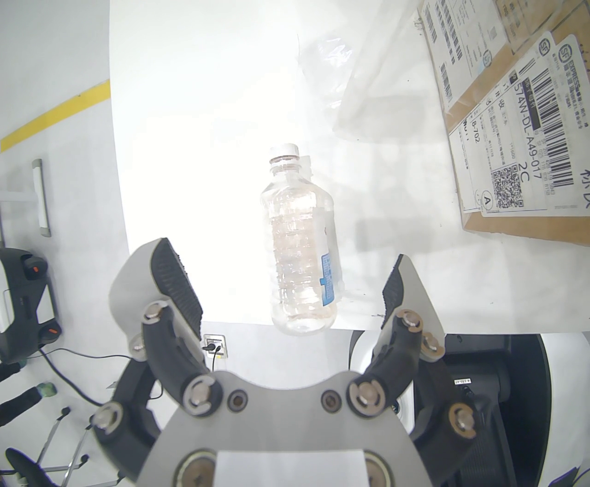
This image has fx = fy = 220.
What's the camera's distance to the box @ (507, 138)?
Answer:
0.127 m
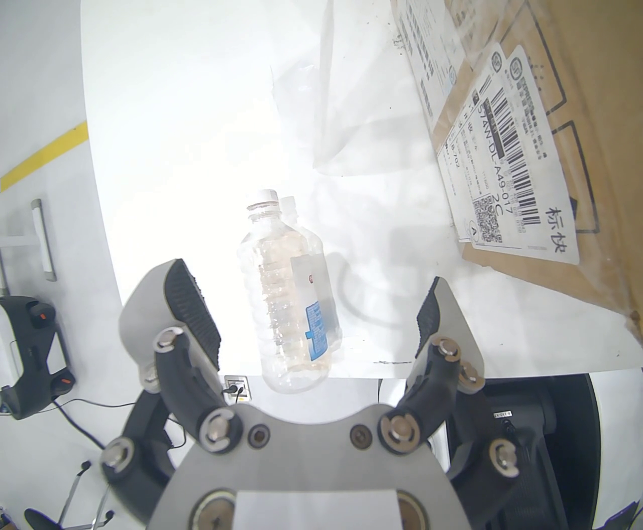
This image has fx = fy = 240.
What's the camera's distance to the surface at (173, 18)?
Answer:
0.269 m
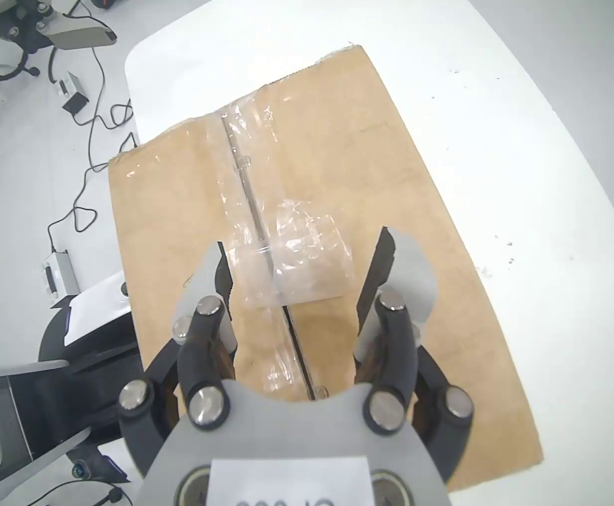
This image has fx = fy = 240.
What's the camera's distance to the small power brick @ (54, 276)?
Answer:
1.030 m
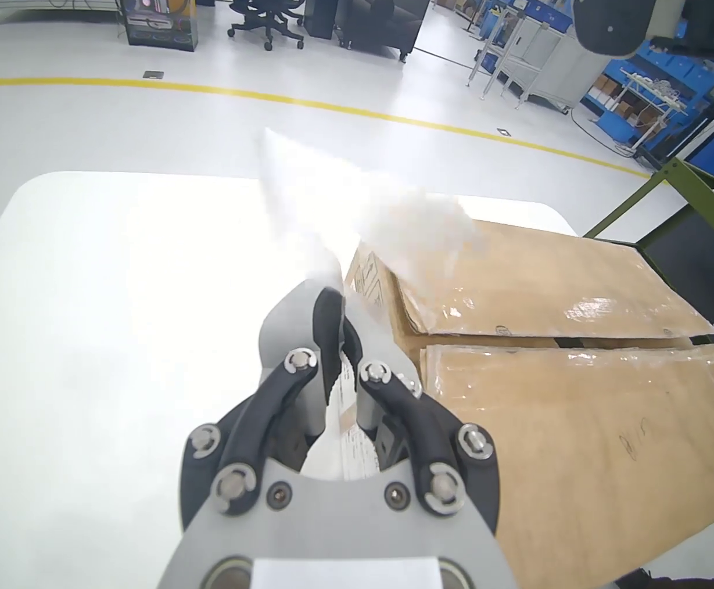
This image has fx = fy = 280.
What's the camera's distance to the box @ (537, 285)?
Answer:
0.208 m
